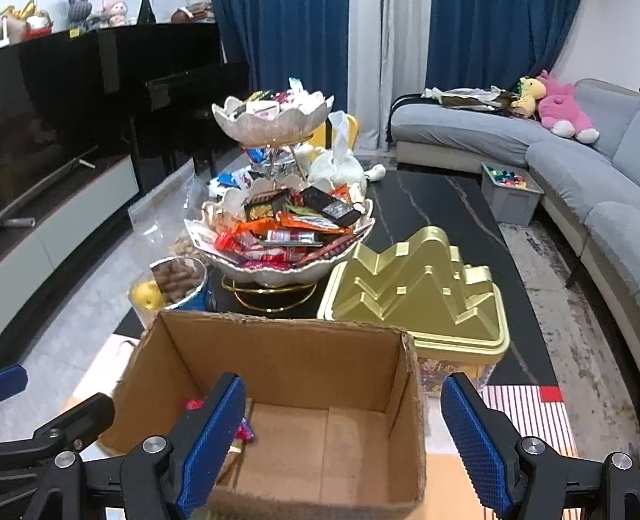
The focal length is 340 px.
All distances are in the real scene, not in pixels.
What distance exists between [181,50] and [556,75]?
2761 millimetres

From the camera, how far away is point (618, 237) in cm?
72.0

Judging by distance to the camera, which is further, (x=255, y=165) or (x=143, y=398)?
(x=255, y=165)

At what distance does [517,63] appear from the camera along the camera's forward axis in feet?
6.173

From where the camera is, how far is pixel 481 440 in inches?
2.91

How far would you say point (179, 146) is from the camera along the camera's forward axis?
1.915 metres

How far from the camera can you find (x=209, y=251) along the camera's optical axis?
44.8cm

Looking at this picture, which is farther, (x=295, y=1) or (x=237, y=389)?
(x=295, y=1)

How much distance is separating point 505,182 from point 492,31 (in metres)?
1.385

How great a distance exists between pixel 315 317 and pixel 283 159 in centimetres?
49.7

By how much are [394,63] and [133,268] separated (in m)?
2.139

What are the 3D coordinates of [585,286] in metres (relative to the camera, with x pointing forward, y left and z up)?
(1.083, -1.100, -0.088)

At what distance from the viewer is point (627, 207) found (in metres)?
0.796

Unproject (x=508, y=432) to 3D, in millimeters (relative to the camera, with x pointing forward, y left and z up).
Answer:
(73, -51, -47)

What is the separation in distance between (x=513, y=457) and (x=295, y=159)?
0.833 meters

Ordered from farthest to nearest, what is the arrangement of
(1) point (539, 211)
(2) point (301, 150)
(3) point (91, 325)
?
1. (1) point (539, 211)
2. (3) point (91, 325)
3. (2) point (301, 150)

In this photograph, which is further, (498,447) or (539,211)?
(539,211)

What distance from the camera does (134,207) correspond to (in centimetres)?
45.4

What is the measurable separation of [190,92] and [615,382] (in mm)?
2354

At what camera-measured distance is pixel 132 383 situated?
9.47 inches

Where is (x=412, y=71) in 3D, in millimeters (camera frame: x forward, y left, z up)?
(2144, -652, 1401)

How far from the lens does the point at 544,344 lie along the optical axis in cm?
42.1

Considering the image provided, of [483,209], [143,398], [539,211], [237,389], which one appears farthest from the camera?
[539,211]
